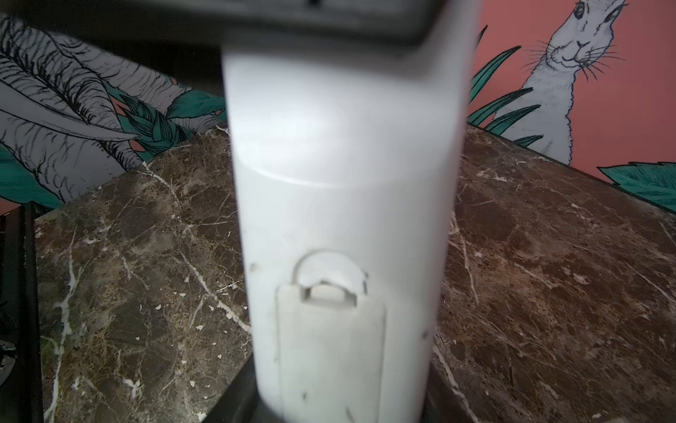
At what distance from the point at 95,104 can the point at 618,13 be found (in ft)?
2.625

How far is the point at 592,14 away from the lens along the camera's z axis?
30.5cm

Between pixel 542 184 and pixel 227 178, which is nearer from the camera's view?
pixel 542 184

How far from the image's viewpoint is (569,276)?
0.282m

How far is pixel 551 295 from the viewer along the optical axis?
0.894ft

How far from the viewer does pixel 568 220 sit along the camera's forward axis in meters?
0.323

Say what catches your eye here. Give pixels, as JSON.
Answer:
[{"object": "battery cover", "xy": [330, 348]}]

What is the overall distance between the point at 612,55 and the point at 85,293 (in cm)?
77.2

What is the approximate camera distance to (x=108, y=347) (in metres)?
0.288

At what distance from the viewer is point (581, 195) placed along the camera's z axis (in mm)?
343

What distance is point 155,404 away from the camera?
0.250 metres

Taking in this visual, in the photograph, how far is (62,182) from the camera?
464mm

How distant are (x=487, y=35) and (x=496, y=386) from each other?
47.9 centimetres

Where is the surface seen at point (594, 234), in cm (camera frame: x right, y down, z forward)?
(33.8, 1.8, 30.8)

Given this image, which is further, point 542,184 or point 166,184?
point 166,184

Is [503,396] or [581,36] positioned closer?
[503,396]

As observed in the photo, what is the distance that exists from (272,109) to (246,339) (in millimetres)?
293

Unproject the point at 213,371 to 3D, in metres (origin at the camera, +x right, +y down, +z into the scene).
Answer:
(-0.134, 0.157, 0.262)
